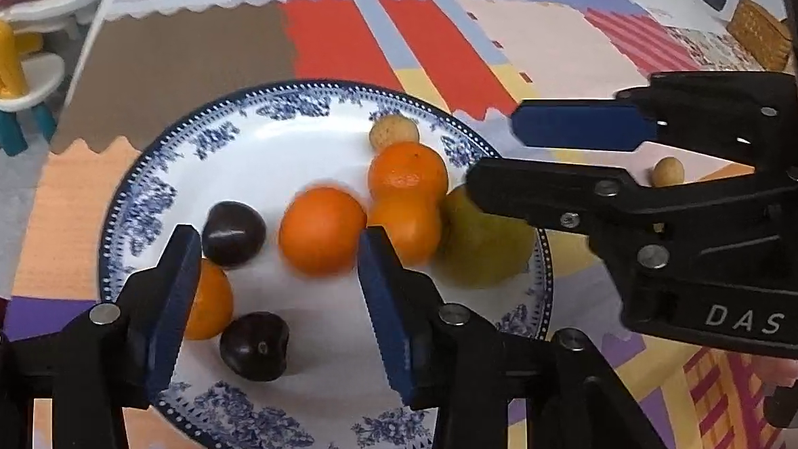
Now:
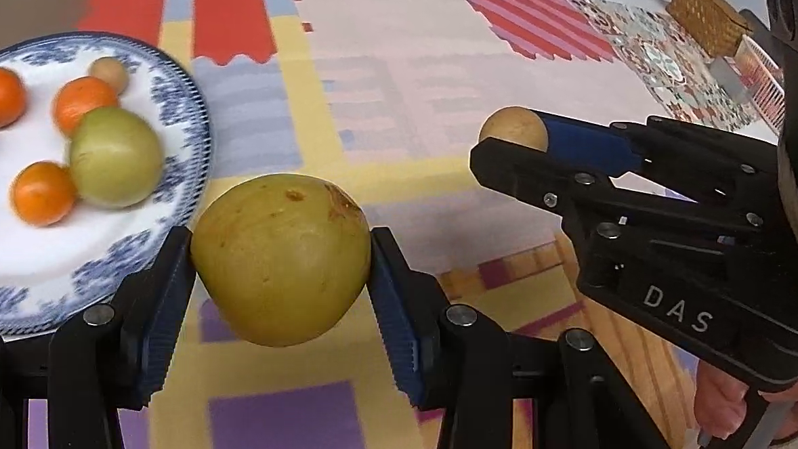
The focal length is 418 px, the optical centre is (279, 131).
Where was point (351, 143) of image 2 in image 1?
hidden
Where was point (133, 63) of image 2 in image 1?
[409, 121]
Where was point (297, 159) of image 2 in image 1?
hidden
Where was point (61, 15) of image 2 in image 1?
[261, 54]
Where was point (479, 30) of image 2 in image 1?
[633, 74]
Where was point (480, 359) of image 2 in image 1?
on the gripper
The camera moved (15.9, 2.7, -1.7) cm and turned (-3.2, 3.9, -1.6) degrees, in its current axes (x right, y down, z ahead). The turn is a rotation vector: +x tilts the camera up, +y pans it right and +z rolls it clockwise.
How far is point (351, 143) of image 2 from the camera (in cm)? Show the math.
In image 1: hidden, so can't triangulate
Depth by eye ≈ 24.5 cm
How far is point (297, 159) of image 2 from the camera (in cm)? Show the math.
In image 1: hidden, so can't triangulate
Depth by eye ≈ 23.3 cm
